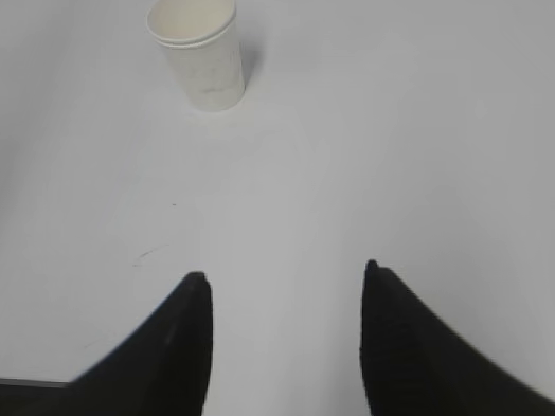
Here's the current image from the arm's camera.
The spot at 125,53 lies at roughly 0.532 m from the camera.
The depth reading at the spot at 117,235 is 0.410 m.
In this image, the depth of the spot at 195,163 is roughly 0.441 m.
